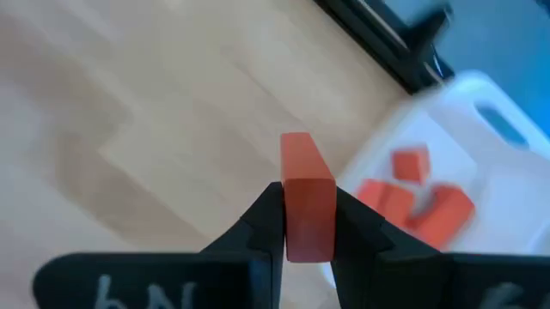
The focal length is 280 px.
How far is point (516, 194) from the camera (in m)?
0.27
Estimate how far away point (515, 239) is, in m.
0.27
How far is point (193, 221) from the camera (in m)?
0.27
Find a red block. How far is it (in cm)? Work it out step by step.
Pixel: (308, 179)
Edge pixels: (285, 198), (335, 196)
Span in pixels = √((335 - 285)² + (198 - 196)²) = 50 px
Physical span ≈ 1.6 cm
Depth = focal length · physical span / span in pixels = 280 · 1.6 / 50 = 9.0 cm
